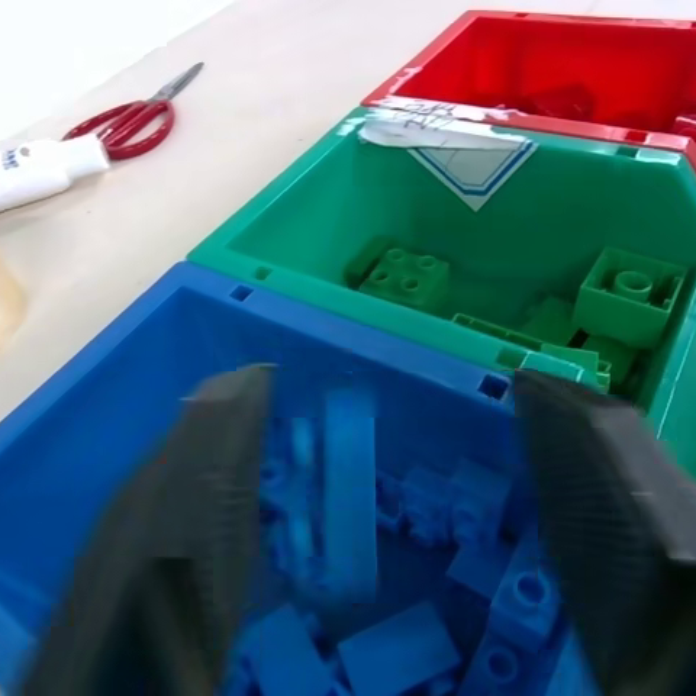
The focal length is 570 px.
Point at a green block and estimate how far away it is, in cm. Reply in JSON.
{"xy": [628, 296], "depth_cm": 20.7}
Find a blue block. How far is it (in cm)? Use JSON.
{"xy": [405, 653], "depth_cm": 15.5}
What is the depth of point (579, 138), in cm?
21.7
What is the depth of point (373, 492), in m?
0.18
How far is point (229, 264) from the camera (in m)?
0.19
